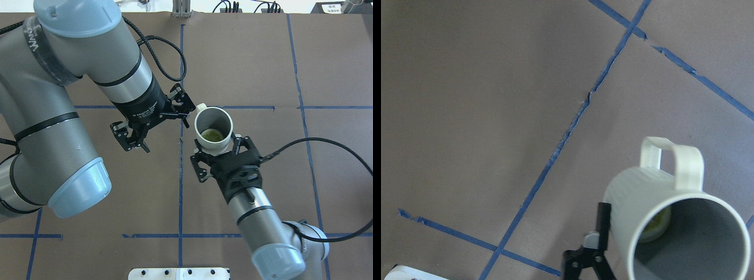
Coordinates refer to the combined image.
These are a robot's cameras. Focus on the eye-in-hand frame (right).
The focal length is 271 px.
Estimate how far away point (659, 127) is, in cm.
42.8
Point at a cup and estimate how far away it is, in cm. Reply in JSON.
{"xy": [643, 198], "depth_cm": 18.6}
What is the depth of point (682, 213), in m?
0.233
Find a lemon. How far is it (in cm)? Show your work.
Location: (660, 221)
Edges: (641, 242), (670, 213)
Apparent span = √((670 − 641)² + (242 − 213)²) = 41 px
True span ≈ 3.8 cm
Depth = focal length × true span / apparent span = 271 × 3.8 / 41 = 25.1 cm
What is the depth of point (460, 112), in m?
0.374
